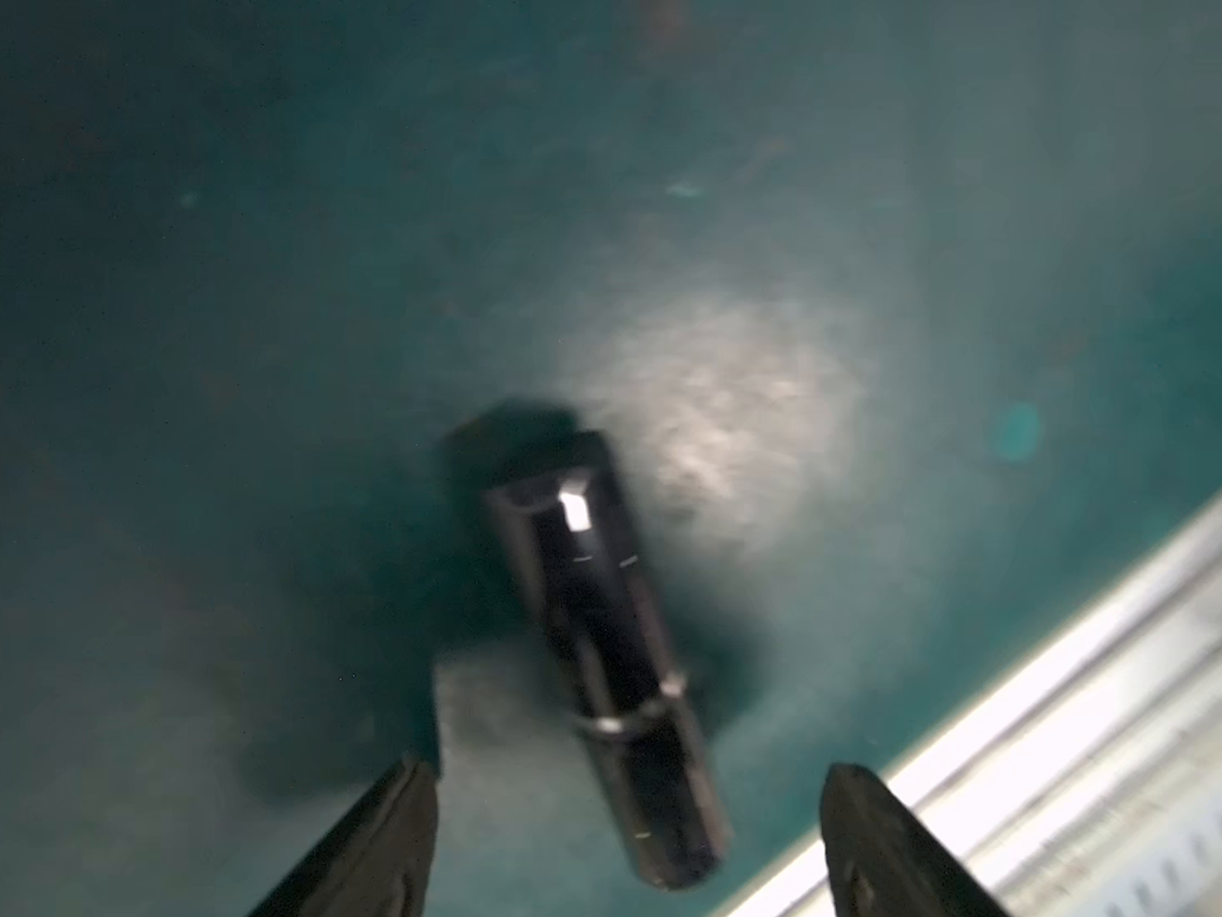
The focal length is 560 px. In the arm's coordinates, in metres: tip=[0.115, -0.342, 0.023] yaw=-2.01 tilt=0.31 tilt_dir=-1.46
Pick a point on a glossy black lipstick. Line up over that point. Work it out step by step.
Glossy black lipstick: at (605, 655)
Going straight down, the gripper lands at: (629, 795)
Gap right in the picture: about -0.003 m
Gap up in the picture: about 0.026 m
Picture right, in the arm's axes = (cos(yaw), sin(yaw)) = (cos(-2.01), sin(-2.01)) = (-0.425, -0.905)
Picture up, in the arm's axes = (-sin(yaw), cos(yaw)) = (0.905, -0.425)
Move = gap right * picture right + gap up * picture up = -0.003 * (-0.425, -0.905) + 0.026 * (0.905, -0.425) = (0.025, -0.008) m
New position = tip + move = (0.115, -0.342) + (0.025, -0.008) = (0.140, -0.350) m
Length of the move = sqrt(0.025^2 + (-0.008)^2) = 0.026 m
Lined up before moving (within 0.02 m)? 0.026 >= 0.02, so no
